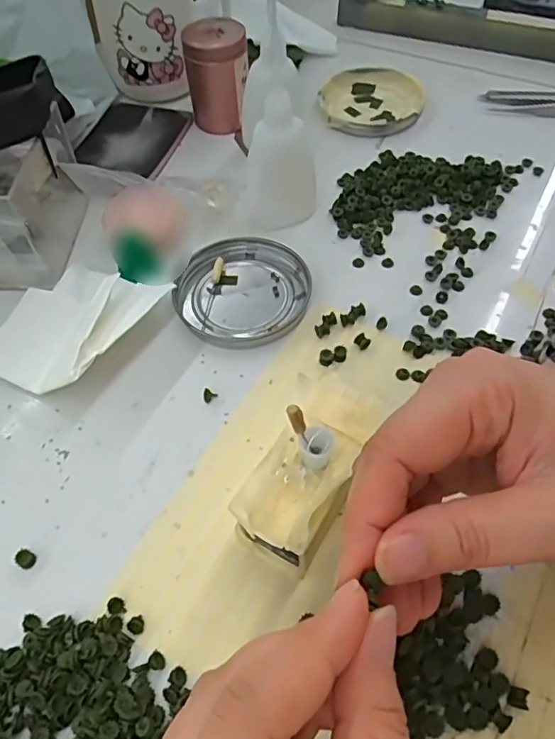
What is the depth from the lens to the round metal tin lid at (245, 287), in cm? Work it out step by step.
Opposite edges: (171, 293), (311, 293)
Actual size across the line of sight: about 8.3 cm
Size in pixels = 311 - 171 = 140 px
Focal length: about 560 px
Distance from the camera = focal length * actual size / size in pixels = 560 * 8.3 / 140 = 33.2 cm
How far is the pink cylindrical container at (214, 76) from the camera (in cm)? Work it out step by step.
Opposite edges: (211, 17), (224, 134)
Actual size across the line of sight: about 8.6 cm
Size in pixels = sqrt((224 - 211)^2 + (134 - 17)^2) = 118 px
Distance from the camera = focal length * actual size / size in pixels = 560 * 8.6 / 118 = 40.8 cm
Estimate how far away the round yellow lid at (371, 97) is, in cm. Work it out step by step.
Opposite edges: (318, 102), (424, 102)
Actual size across the line of sight: about 8.3 cm
Size in pixels = 424 - 318 = 106 px
Distance from the camera = focal length * actual size / size in pixels = 560 * 8.3 / 106 = 43.8 cm
